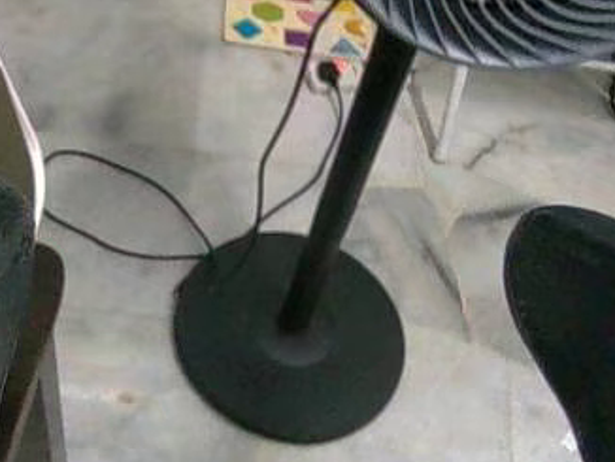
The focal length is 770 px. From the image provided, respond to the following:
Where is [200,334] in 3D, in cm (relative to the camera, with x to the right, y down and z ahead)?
(-13.1, 12.8, 94.5)

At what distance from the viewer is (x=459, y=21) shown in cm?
48.5

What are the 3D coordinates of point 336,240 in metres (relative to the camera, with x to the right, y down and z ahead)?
(0.030, 0.011, 0.836)

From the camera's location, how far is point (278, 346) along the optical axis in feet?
3.147

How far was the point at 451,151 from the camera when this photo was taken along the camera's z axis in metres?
1.271

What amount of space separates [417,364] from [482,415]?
0.316 feet

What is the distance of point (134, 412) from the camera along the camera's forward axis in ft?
2.914

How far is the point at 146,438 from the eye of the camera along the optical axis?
87.5cm

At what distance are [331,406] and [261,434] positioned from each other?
9.0cm

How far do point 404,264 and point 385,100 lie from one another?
460 millimetres

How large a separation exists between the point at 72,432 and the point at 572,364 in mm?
847

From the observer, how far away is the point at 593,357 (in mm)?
87

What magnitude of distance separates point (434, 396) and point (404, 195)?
32.5cm

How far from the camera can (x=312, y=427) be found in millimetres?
913

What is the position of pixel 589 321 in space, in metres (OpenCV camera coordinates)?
(0.030, 0.010, 0.088)

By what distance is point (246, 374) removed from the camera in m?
0.929

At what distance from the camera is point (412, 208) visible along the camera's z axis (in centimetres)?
117.7
